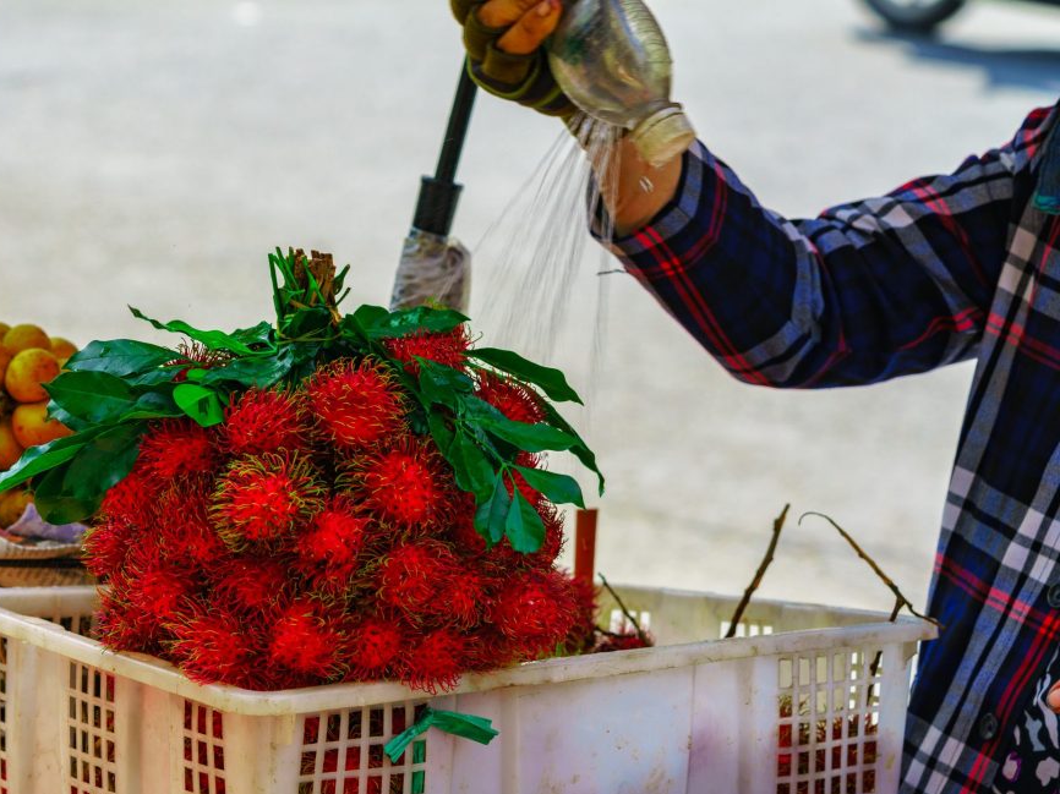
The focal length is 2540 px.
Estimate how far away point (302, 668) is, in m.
1.222
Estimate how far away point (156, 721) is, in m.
1.294
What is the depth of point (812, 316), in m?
1.604
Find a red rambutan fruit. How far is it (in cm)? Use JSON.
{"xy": [265, 498], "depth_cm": 121.4}
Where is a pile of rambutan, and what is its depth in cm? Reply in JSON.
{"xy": [334, 509], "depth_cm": 122.5}
